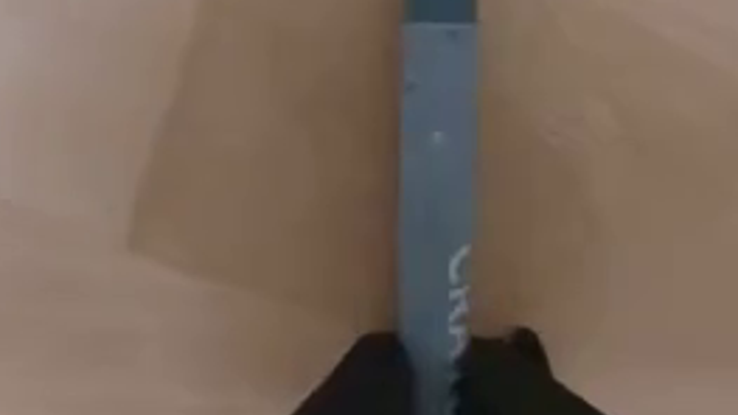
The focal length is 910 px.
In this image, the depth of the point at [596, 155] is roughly 0.10 m.
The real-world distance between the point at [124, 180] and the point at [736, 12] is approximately 0.07 m.
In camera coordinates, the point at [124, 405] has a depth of 0.10 m.
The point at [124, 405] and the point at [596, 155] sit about 0.06 m from each other.
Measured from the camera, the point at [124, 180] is 0.10 m away.
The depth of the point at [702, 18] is 0.10 m.
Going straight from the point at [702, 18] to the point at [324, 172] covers 0.04 m.
